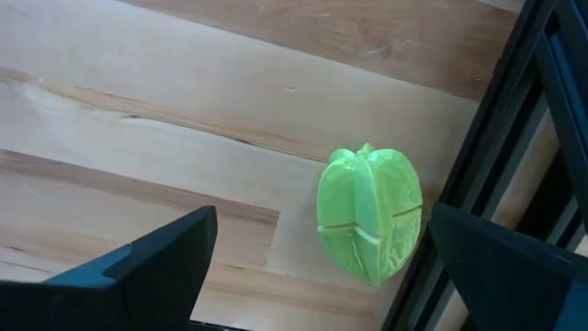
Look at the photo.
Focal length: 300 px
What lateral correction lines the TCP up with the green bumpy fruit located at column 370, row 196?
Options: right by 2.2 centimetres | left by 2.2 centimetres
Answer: right by 2.2 centimetres
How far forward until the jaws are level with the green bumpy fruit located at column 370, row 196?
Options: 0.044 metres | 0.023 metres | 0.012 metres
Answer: 0.023 metres
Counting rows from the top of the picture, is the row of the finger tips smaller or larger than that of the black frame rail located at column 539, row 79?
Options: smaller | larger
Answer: larger
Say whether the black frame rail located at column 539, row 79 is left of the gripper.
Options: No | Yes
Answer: No
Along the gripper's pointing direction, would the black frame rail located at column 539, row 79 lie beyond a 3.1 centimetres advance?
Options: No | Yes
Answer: Yes
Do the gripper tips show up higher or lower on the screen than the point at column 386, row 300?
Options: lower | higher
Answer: higher
